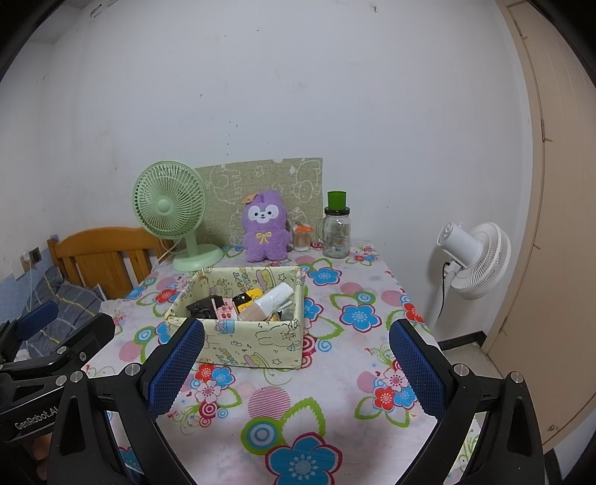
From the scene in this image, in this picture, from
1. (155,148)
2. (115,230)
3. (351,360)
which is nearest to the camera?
(351,360)

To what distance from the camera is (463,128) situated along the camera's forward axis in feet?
1.965

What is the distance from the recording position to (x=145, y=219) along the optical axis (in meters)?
0.517

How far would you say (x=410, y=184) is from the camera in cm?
70.3

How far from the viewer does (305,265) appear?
628 millimetres

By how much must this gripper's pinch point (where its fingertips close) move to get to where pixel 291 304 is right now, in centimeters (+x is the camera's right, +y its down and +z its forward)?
(-0.9, 3.8, 21.8)

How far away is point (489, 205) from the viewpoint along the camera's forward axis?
71.6 centimetres

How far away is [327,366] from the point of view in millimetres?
317

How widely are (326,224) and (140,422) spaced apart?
62.4 centimetres

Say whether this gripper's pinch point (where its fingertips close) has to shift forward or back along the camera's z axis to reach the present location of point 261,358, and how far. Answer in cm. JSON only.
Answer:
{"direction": "forward", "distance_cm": 17.1}

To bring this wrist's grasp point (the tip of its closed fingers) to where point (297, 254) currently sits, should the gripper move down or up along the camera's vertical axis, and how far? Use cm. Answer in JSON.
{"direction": "up", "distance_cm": 3.9}

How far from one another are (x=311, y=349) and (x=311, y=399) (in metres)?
0.097

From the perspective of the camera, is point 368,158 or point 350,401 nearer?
point 350,401

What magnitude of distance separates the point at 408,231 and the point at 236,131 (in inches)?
26.98

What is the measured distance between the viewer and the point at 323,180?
2.320ft

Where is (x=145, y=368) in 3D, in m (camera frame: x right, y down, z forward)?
(-0.056, 0.042, 0.063)

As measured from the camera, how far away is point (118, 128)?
0.581 meters

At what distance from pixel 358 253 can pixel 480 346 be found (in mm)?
1176

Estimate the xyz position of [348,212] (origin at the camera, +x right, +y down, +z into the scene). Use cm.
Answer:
(14.2, -11.7, 60.8)

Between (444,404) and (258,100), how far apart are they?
2.556ft

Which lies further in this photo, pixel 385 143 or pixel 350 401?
pixel 385 143

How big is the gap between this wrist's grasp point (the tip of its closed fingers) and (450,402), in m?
0.093

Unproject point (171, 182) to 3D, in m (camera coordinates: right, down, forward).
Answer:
(-0.311, -0.180, 0.489)

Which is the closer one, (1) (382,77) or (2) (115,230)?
(1) (382,77)

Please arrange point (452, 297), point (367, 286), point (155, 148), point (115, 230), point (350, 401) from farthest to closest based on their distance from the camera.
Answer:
point (452, 297)
point (115, 230)
point (155, 148)
point (367, 286)
point (350, 401)

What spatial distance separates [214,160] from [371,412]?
766mm

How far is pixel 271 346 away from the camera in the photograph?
11.34 inches
